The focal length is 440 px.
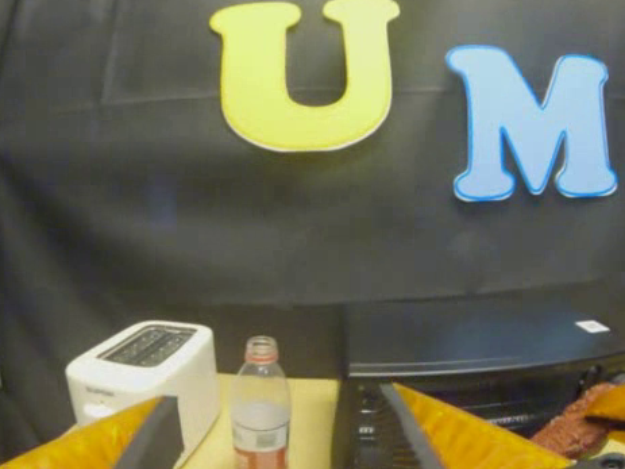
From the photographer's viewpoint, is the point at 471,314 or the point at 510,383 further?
the point at 471,314

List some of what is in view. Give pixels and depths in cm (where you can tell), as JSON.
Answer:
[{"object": "white toaster", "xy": [145, 369], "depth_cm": 42.2}, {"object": "clear bottle", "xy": [262, 412]}, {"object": "food", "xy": [577, 423]}, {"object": "oven", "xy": [479, 346], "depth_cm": 43.0}]

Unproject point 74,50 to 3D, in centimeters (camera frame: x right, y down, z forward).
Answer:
(-49.4, -43.6, 73.0)

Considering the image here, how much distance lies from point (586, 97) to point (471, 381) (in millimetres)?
692

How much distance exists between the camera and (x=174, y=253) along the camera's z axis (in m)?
0.751

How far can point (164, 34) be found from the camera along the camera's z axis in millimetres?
745

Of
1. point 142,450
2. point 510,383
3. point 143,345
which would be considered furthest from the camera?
point 143,345

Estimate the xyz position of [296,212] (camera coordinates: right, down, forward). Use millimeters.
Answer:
(-28, -42, 741)

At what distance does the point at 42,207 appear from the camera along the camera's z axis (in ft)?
2.404

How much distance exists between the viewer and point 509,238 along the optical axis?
73.4 cm

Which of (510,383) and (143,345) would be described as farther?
(143,345)

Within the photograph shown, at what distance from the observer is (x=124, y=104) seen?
0.732 meters

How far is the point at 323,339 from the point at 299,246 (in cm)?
20.2

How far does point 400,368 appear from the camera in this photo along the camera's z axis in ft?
1.290

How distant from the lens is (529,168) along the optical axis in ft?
2.359

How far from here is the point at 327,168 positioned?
2.397 feet

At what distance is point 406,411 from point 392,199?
24.82 inches

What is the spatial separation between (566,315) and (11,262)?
0.975m
